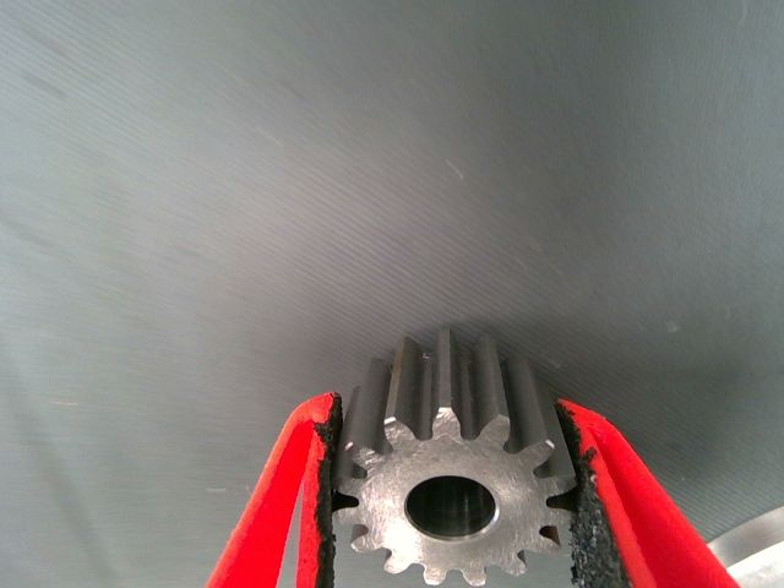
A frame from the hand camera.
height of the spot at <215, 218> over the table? Its height is 0.0 centimeters.
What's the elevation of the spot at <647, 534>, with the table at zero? Its height is 4.3 centimeters.
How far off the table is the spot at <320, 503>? Its height is 3.9 centimeters.
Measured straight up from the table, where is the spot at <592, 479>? It's 3.3 centimeters up.
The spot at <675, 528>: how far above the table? It's 4.3 centimeters up.
